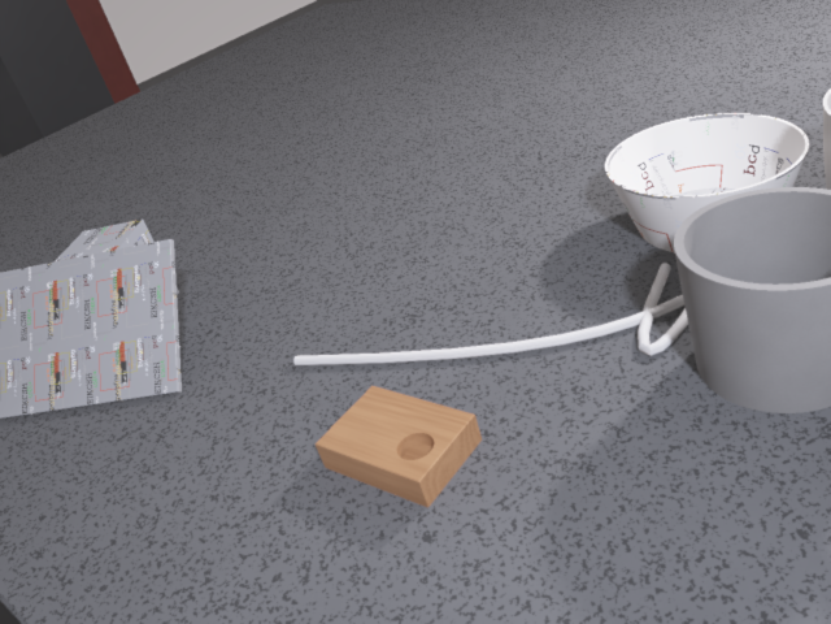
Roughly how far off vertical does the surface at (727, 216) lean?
4 degrees
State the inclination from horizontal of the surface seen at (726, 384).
84 degrees
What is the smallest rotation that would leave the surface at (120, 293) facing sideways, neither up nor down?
44 degrees
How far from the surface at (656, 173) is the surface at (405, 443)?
0.283 m
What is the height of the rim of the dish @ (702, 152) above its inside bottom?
0.047 m
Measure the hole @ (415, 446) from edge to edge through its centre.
0.019 m
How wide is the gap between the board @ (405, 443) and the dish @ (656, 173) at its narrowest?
0.177 m
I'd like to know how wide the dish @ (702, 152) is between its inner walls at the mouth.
0.115 m
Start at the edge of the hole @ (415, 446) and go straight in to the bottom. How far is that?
0.008 m
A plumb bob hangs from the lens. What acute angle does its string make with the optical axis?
58 degrees
